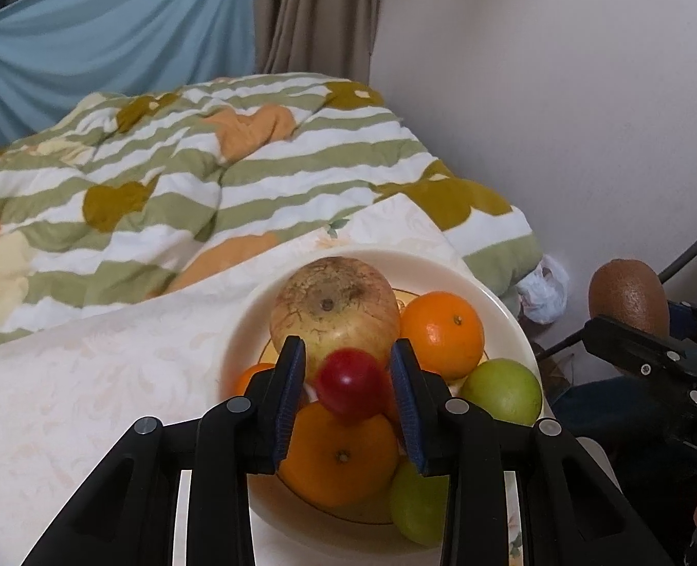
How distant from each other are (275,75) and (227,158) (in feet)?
1.87

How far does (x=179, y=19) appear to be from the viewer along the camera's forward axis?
749 mm

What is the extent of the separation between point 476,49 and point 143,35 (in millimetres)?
1169

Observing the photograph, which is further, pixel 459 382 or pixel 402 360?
pixel 459 382

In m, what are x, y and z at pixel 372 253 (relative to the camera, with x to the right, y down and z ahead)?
(0.017, -0.020, 0.216)

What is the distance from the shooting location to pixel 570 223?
1.832ft

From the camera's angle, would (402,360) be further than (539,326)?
No

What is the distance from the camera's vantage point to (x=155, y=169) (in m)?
0.55

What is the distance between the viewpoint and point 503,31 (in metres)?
0.49

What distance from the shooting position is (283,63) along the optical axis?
3.250 feet

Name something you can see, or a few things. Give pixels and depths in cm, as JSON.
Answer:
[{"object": "cream plate", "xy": [243, 331], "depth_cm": 17.6}, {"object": "large yellowish apple", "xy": [332, 305], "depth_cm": 15.1}, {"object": "small red fruit", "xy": [352, 383], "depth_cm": 10.5}, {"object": "pale floral cloth", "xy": [94, 376], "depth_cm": 16.4}]

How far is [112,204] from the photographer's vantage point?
0.45 meters

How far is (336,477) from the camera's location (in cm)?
11.7

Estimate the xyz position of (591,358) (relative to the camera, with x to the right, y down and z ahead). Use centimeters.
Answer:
(56.3, 18.5, 56.3)

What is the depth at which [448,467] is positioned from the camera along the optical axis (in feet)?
0.22

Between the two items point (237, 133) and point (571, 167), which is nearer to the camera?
point (571, 167)

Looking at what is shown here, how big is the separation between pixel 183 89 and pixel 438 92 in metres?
0.79

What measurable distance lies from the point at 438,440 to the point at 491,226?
42.2 cm
